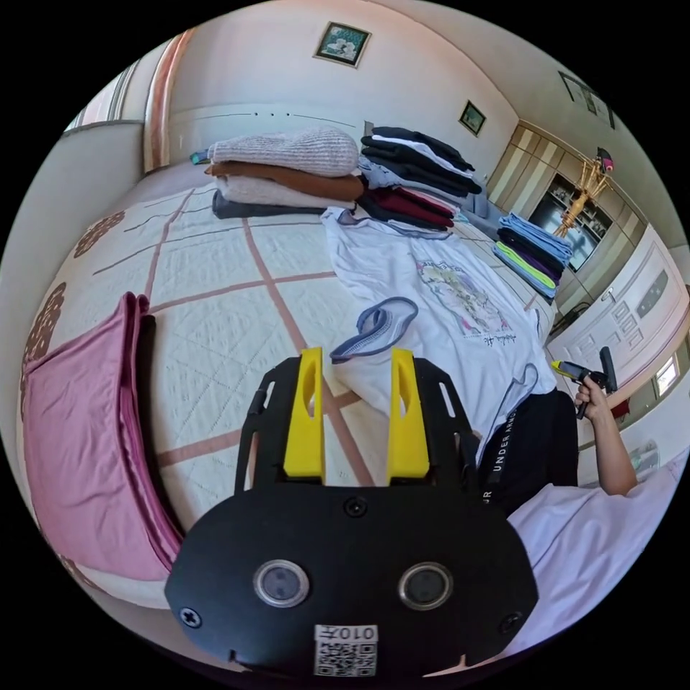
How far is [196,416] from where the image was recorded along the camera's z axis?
183 mm

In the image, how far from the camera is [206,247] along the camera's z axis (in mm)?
370

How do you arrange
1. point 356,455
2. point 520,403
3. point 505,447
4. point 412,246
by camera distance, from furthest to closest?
point 412,246 > point 520,403 > point 505,447 > point 356,455

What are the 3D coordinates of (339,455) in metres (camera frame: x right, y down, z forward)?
(-0.006, 0.123, 0.207)

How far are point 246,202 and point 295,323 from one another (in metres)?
0.442

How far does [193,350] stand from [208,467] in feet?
0.508

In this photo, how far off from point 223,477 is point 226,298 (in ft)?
0.865

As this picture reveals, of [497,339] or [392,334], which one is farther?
[497,339]

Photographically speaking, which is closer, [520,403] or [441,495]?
[441,495]

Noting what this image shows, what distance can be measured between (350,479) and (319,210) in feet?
2.267

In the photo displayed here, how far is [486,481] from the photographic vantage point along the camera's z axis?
314 millimetres

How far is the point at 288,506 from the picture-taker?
0.044m

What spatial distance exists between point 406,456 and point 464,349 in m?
0.363

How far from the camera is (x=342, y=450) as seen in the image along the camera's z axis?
0.210 meters

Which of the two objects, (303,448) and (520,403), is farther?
(520,403)

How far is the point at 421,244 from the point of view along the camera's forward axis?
0.626 metres

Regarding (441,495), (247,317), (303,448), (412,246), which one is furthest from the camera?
(412,246)

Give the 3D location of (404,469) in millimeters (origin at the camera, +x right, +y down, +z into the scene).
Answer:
(20, 42, 59)

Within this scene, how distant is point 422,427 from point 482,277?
0.747m

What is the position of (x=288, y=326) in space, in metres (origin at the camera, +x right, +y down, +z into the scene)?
(-0.084, -0.028, 0.290)

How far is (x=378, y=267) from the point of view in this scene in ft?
1.453

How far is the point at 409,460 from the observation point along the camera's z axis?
62 millimetres

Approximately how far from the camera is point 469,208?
2664 millimetres
